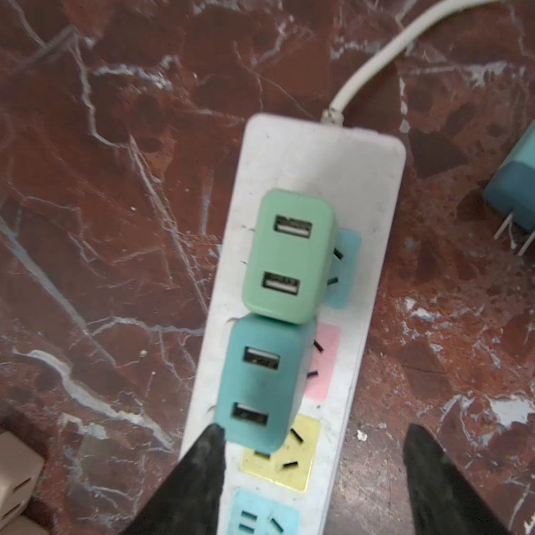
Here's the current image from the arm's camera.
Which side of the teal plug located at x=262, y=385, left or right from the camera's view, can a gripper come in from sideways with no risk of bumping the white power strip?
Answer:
left
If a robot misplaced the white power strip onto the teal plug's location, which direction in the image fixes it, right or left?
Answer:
right
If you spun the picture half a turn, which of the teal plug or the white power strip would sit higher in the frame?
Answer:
the teal plug
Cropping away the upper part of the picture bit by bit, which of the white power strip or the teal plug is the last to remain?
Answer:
the teal plug
